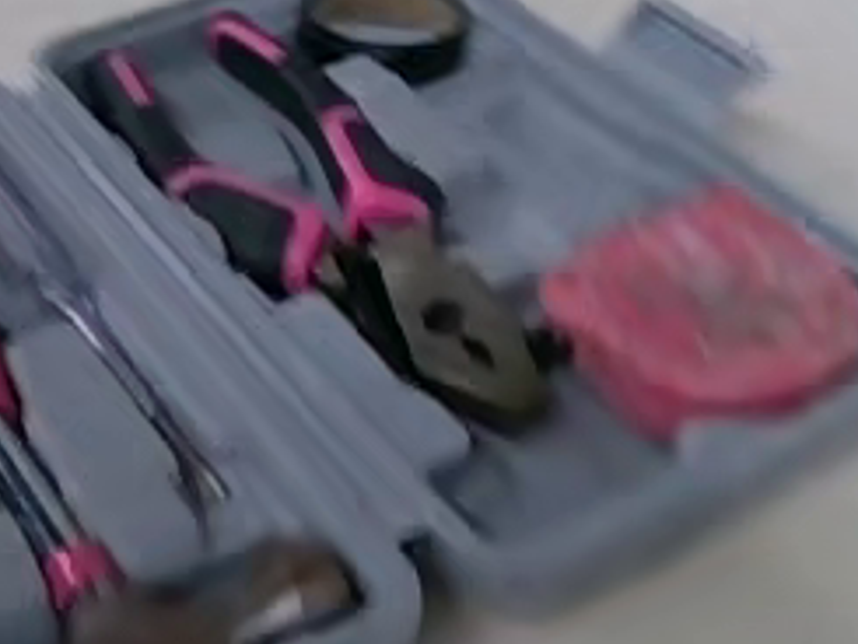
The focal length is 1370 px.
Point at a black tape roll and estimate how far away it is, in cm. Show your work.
Location: (390, 19)
Endpoints: (302, 3), (466, 41)
Size in pixels = √((466 - 302)² + (41 - 3)²) = 168 px
Real size ≈ 4.3 cm
Depth = focal length × real size / size in pixels = 1370 × 4.3 / 168 = 35.1 cm
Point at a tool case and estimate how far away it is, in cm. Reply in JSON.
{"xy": [555, 141], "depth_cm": 32.0}
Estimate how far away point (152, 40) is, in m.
0.341
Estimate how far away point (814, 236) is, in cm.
28.4
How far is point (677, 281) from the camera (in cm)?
27.4
